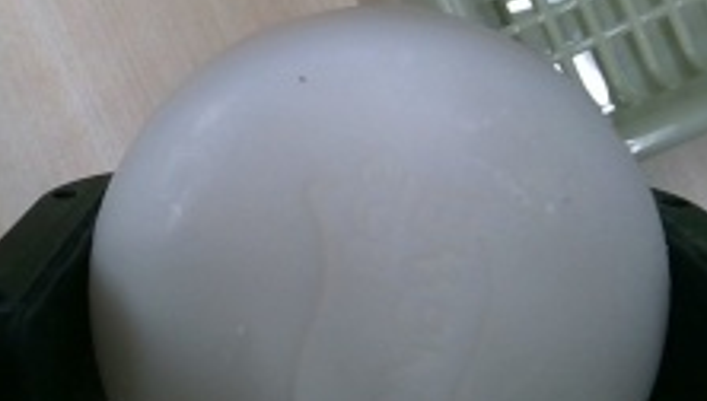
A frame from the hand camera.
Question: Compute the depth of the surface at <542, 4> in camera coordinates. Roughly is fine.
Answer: ~169 millimetres

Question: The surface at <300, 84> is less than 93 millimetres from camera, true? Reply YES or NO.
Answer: YES

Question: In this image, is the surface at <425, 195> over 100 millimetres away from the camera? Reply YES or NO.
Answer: NO

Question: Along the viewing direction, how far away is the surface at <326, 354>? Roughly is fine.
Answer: ~69 millimetres

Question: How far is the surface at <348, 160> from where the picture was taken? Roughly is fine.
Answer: ~68 millimetres

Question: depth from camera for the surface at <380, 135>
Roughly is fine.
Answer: ~68 millimetres

